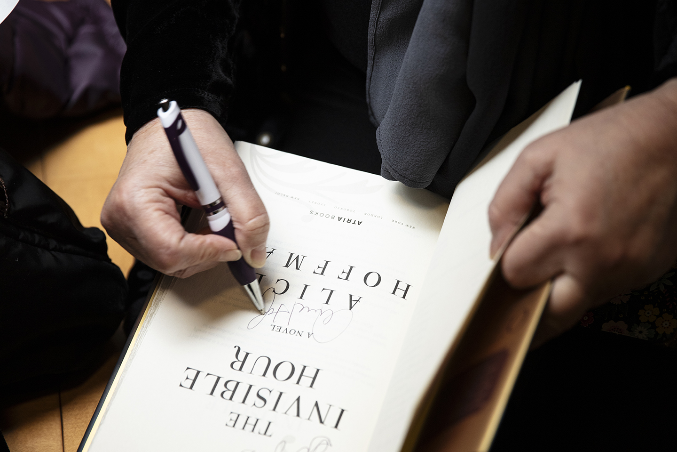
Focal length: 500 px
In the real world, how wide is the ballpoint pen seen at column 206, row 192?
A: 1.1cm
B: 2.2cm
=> A: 1.1cm
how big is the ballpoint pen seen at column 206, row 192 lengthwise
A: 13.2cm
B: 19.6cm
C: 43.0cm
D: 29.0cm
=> A: 13.2cm
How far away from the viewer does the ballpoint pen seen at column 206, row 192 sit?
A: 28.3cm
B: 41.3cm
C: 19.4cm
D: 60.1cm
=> A: 28.3cm
